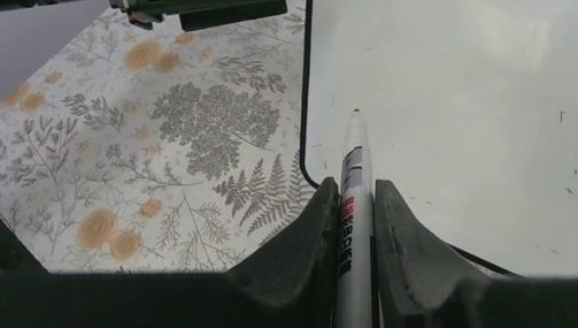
(1) Depth reading at pixel x=17, y=93? Measure in inches. Roughly is fine. Return JSON.
Solution: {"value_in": 26}
(2) Find the depth of the marker @ x=354, y=193. Measure in inches. Roughly is fine. Return JSON.
Solution: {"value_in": 5}
(3) Okay, pixel x=570, y=22 versus pixel x=198, y=157: which one's closer to the camera? Return JSON.
Solution: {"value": "pixel x=570, y=22"}
(4) How far into the scene is pixel x=301, y=246, counting from the camera? Measure in inches. Roughly is fine. Return JSON.
Solution: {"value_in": 4}
(5) Which of pixel x=228, y=79 and pixel x=206, y=18 is the camera farther from? Return JSON.
Solution: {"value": "pixel x=228, y=79"}
(6) Estimate the camera's range to pixel x=140, y=158. Measure in inches. Roughly is fine. Return JSON.
Solution: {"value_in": 21}
(7) how far between pixel x=570, y=22 and the marker @ x=354, y=193
Measure in inches. Roughly is fine. Return JSON.
Solution: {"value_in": 7}
